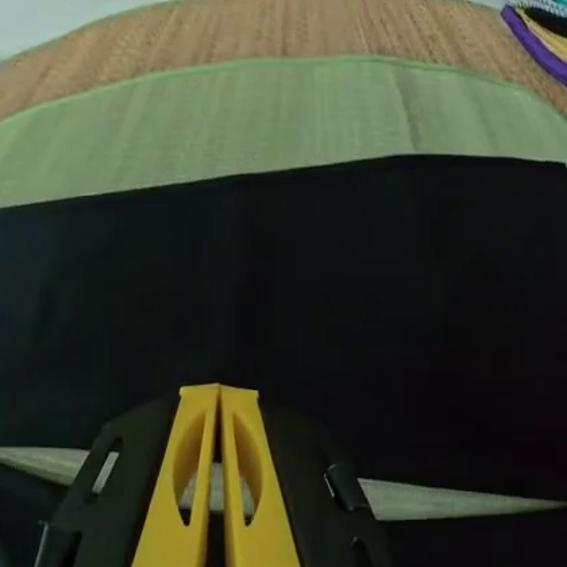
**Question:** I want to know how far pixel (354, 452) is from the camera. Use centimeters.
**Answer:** 27.3 centimeters.

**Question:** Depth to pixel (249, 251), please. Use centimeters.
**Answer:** 37.5 centimeters.

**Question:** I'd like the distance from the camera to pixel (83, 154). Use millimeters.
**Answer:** 505 millimeters.

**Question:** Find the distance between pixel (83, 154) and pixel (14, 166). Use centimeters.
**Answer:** 14.8 centimeters.

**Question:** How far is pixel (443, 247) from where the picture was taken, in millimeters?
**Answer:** 359 millimeters.

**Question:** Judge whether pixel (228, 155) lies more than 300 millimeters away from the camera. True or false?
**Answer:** True.

